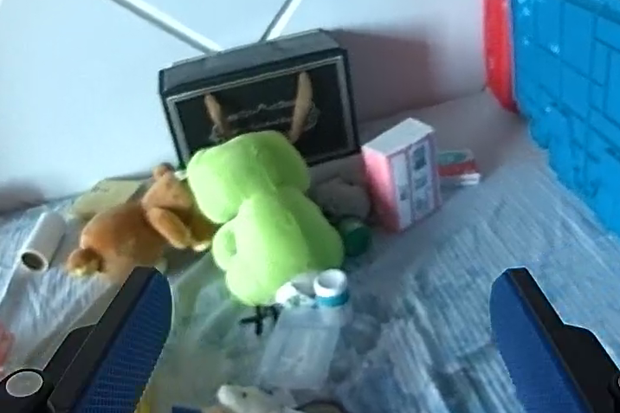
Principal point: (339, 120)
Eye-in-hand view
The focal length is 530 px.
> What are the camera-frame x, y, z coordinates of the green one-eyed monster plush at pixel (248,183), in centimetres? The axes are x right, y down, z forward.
(-9.2, 5.7, 58.1)
